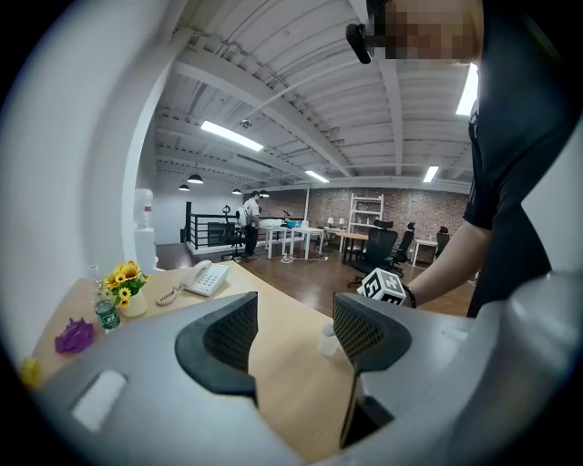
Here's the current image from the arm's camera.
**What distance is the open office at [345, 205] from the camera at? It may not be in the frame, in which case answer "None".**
Roughly 4.81 m.

